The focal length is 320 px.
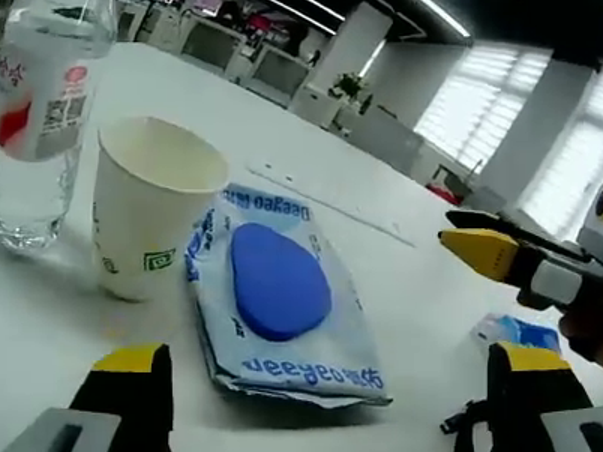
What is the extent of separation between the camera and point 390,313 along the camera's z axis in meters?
0.290

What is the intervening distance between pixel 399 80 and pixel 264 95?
169.25 inches

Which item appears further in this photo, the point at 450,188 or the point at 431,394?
the point at 450,188

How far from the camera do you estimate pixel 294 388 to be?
14.0 centimetres

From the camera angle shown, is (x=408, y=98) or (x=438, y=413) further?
(x=408, y=98)

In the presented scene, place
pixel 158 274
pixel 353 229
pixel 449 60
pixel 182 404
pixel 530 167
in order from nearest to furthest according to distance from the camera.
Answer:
pixel 182 404
pixel 158 274
pixel 353 229
pixel 530 167
pixel 449 60

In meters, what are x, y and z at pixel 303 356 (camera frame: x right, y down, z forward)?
(0.000, 0.076, 0.174)

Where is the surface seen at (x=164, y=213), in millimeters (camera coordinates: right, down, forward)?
(-57, -4, 124)

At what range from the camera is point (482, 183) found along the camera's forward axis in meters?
2.905

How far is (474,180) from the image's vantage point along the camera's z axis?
302.7cm

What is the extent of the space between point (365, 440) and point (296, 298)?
0.106 meters

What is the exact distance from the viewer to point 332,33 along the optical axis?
17.389ft

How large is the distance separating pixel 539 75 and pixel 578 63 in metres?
0.560

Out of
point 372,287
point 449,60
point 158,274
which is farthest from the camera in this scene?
point 449,60

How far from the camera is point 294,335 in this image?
0.188 meters

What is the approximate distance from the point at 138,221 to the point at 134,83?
1.469 ft

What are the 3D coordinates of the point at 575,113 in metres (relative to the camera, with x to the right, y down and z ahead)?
(2.471, -0.988, 1.948)

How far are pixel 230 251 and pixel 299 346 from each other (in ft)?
0.294

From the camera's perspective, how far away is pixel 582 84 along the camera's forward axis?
189.0 cm

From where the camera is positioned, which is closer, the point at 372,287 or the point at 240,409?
the point at 240,409

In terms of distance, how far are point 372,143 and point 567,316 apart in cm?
216.7

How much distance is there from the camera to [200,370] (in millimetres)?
149

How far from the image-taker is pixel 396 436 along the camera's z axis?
16.4 centimetres
